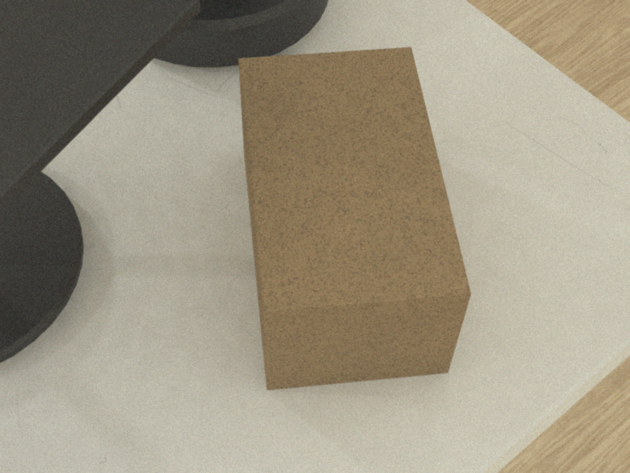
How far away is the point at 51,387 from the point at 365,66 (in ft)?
0.665

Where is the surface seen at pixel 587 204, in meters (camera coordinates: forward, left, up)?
(0.497, -0.139, 0.016)

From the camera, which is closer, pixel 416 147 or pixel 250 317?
pixel 416 147

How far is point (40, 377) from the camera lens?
1.426ft

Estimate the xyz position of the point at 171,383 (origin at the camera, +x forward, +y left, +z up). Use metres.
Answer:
(0.434, 0.064, -0.065)

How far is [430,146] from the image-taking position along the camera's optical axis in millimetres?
426

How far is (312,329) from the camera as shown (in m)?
0.392

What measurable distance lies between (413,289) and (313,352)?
54mm

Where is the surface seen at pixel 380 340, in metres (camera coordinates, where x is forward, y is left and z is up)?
(0.407, -0.027, -0.044)

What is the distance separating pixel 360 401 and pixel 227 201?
12.7 cm

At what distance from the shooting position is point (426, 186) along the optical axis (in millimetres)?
413

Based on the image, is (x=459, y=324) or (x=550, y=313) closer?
(x=459, y=324)

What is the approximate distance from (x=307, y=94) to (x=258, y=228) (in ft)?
0.253

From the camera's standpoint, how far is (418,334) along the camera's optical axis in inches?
15.99

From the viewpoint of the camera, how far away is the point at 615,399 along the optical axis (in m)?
1.479

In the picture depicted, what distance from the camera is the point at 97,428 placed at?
0.421 m

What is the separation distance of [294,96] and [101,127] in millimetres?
130

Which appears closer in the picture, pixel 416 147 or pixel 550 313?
pixel 416 147

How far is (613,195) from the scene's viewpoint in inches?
19.71

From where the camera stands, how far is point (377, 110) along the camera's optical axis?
43.7cm

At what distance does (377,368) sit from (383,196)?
0.252 feet
